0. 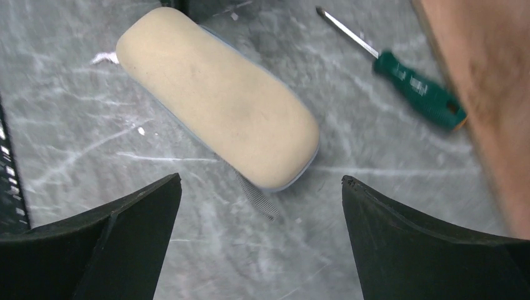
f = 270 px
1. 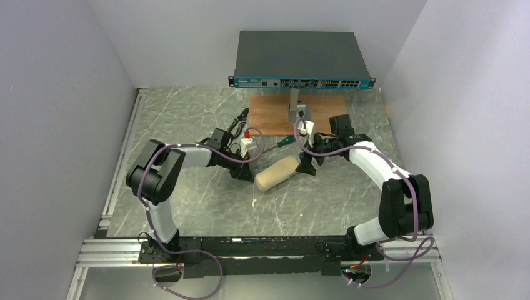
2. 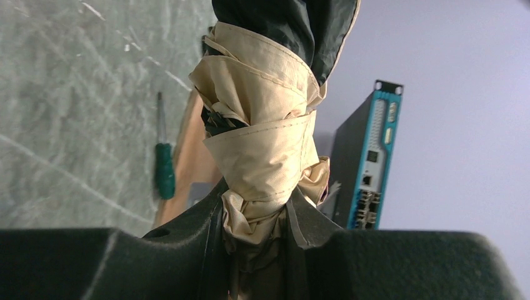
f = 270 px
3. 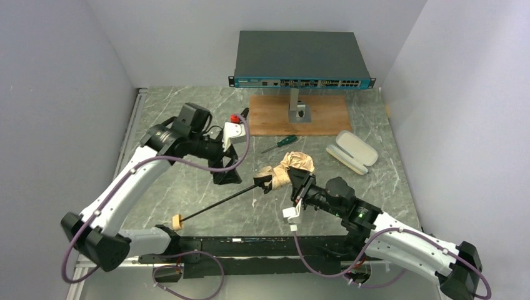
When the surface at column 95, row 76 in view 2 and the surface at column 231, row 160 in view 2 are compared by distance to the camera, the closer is the surface at column 231, row 160 in view 2.
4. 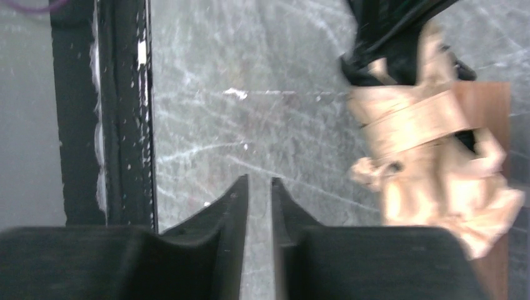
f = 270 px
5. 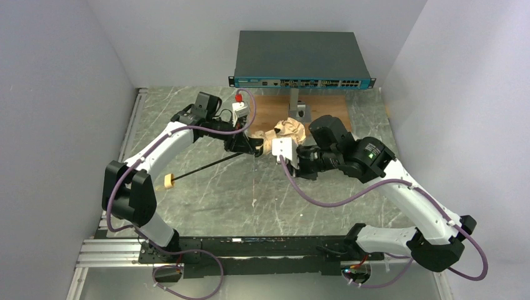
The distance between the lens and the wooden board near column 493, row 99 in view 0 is 22.6 centimeters.
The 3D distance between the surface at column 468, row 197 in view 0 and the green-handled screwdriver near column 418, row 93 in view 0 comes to 10.3 centimeters.
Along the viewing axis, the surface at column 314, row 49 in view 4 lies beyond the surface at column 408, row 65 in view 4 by 24.4 centimeters.
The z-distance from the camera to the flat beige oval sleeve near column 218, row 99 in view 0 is 19.9 centimeters.
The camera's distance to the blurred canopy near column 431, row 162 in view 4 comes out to 18.9 centimeters.
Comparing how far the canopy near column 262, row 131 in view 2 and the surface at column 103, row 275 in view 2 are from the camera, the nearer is the surface at column 103, row 275 in view 2.
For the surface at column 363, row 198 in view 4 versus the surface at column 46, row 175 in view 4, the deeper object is the surface at column 363, row 198 in view 4.
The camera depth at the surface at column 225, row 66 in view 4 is 41.4 centimeters.
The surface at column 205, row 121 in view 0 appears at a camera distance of 19.9 centimeters.
